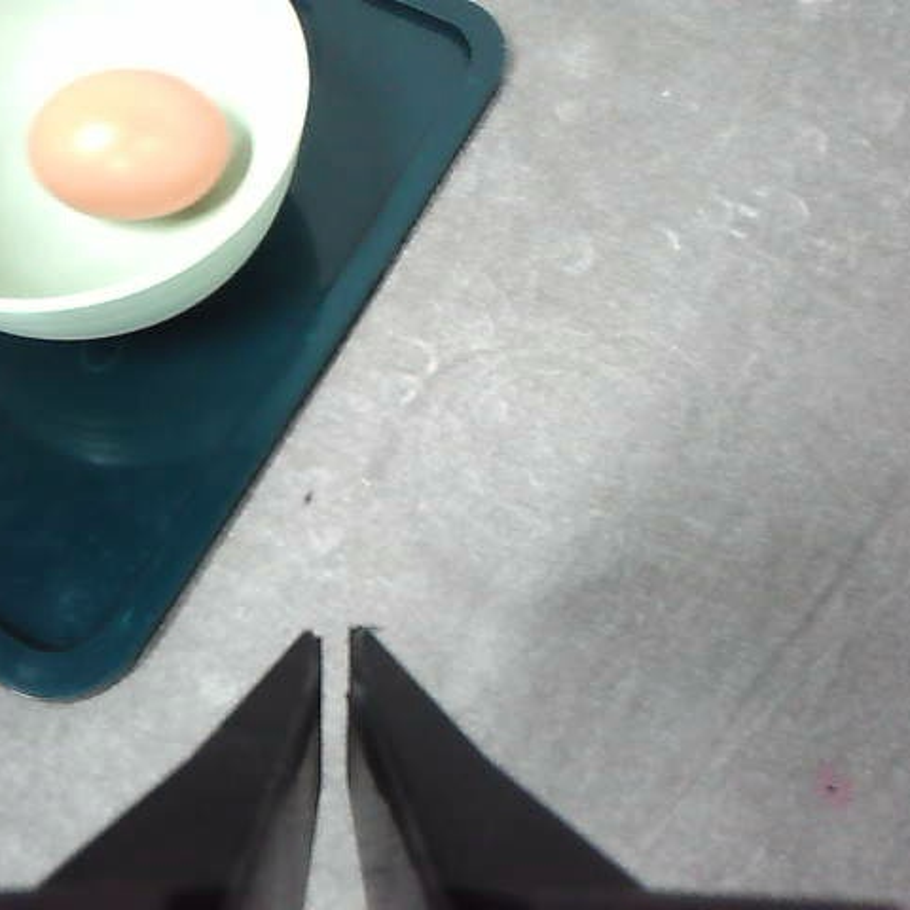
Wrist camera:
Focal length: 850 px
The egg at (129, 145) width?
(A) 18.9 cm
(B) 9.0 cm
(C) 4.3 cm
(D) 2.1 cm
C
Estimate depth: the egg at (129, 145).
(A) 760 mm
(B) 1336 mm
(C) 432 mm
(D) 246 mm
D
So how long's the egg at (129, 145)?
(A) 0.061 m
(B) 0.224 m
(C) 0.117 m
A
